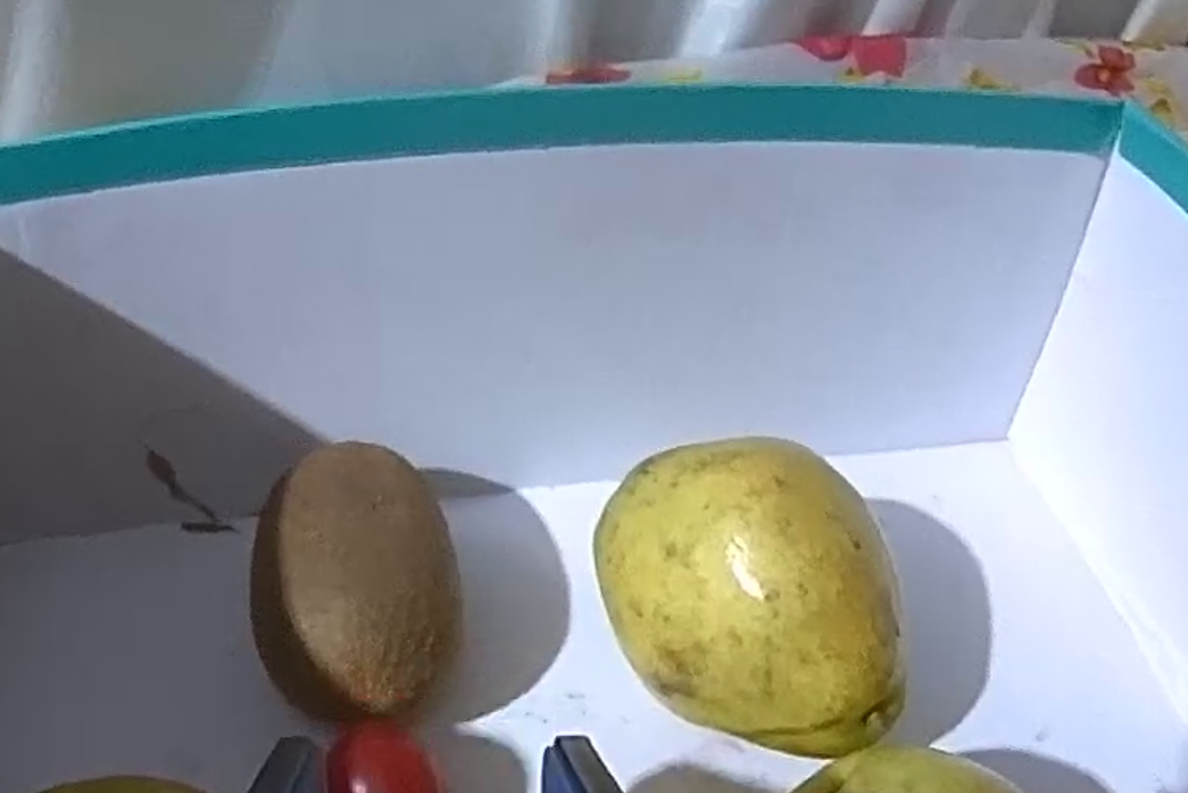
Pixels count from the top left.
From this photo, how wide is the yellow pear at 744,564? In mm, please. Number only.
56
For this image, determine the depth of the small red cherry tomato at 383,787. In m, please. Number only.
0.207
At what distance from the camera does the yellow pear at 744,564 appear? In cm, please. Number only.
20.8
